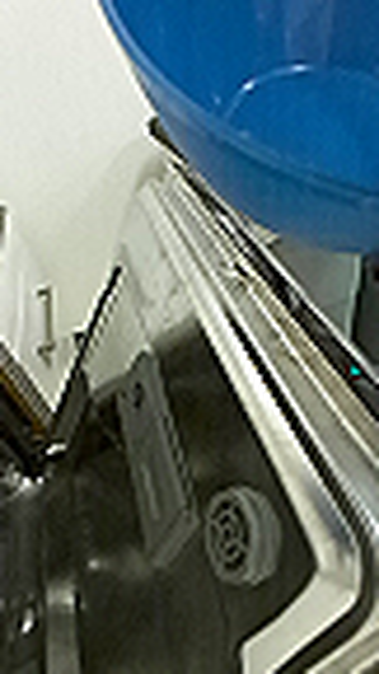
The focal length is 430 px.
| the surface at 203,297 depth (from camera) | 0.347 m |
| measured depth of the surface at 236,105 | 0.167 m |
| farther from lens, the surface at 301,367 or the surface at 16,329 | The surface at 16,329 |
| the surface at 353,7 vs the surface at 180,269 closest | The surface at 353,7 |
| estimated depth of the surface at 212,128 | 0.096 m |
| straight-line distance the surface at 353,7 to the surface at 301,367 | 0.176 m |
